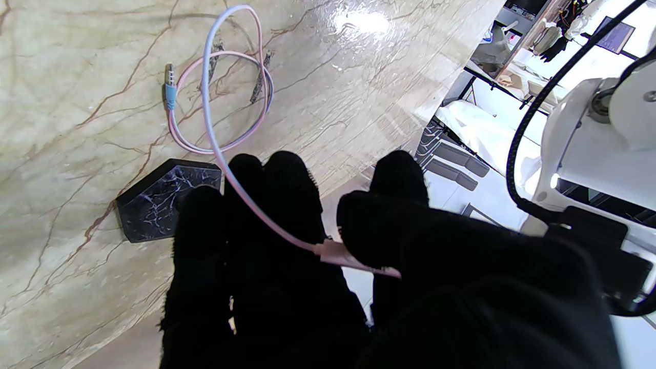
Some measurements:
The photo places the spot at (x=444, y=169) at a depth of 111.4 centimeters.
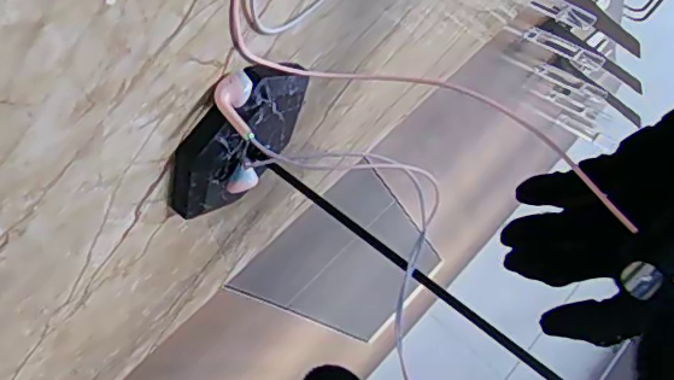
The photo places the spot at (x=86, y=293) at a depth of 31.8 centimeters.
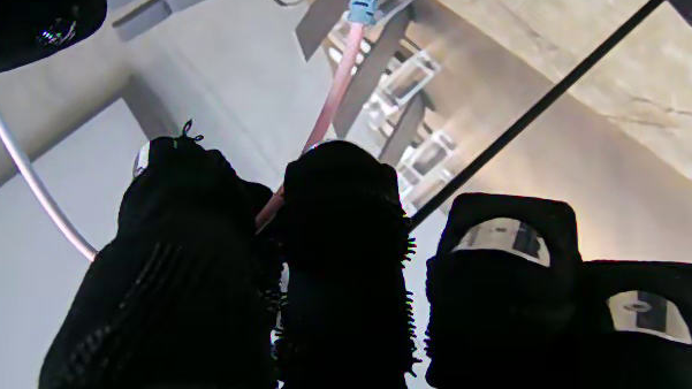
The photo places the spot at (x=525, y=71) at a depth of 53.7 centimeters.
